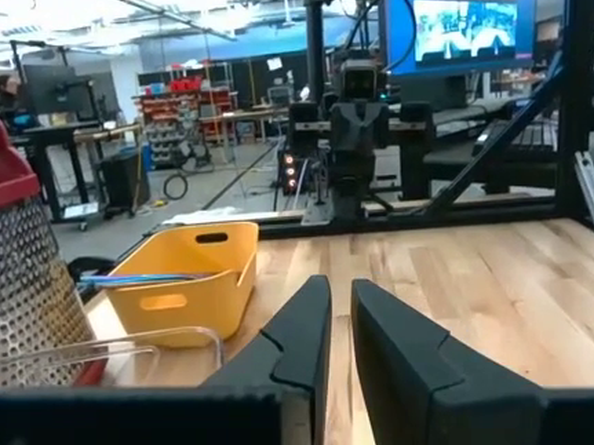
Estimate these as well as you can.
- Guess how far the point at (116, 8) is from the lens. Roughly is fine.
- Somewhere near 4275mm.
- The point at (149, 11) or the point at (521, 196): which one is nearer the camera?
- The point at (521, 196) is in front.
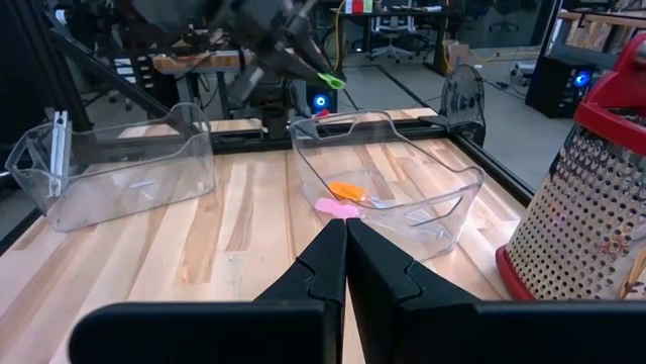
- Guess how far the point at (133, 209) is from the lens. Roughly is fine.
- Somewhere near 483mm.
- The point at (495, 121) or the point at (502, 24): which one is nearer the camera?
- The point at (495, 121) is in front.
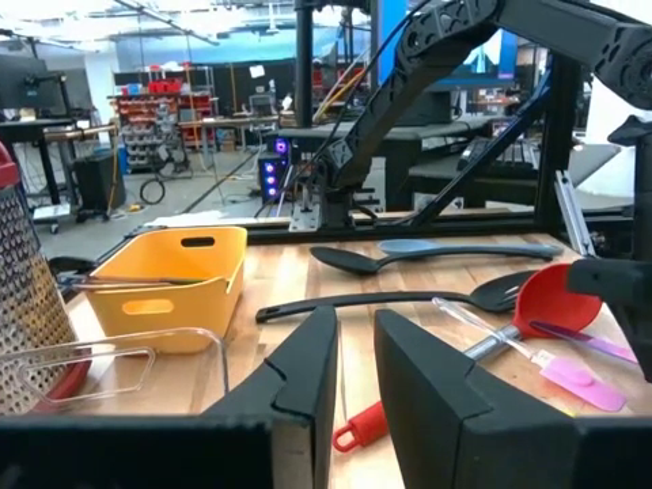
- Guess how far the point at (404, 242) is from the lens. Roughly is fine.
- Somewhere near 656mm.
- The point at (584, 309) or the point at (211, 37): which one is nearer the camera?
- The point at (584, 309) is in front.
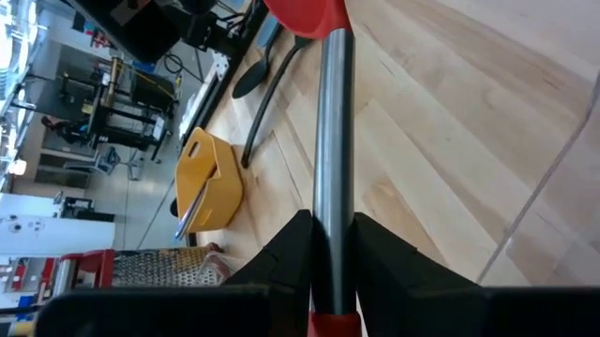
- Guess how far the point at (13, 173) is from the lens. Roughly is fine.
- Somewhere near 4091mm.
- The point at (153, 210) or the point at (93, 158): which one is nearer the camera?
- The point at (153, 210) is in front.
